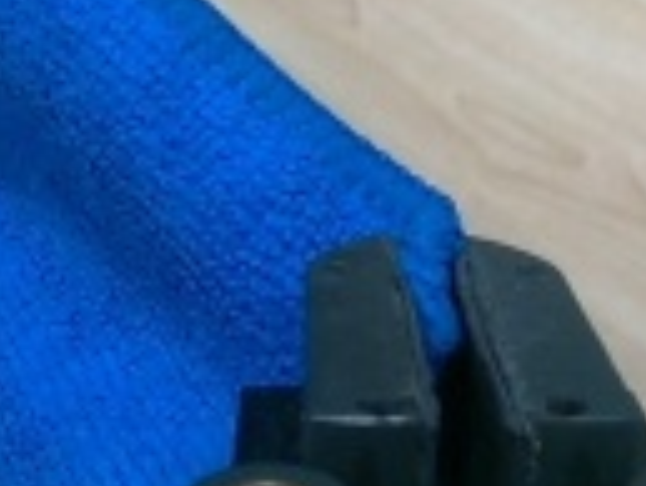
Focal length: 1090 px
- closer: the surface at (x=147, y=298) or the surface at (x=523, y=137): the surface at (x=147, y=298)
- the surface at (x=147, y=298) / the surface at (x=72, y=318) distance: 1.8 cm
- depth diff the surface at (x=207, y=137) - the surface at (x=388, y=328): 2.6 cm
- the surface at (x=72, y=318) or the surface at (x=388, y=483) in front: the surface at (x=388, y=483)
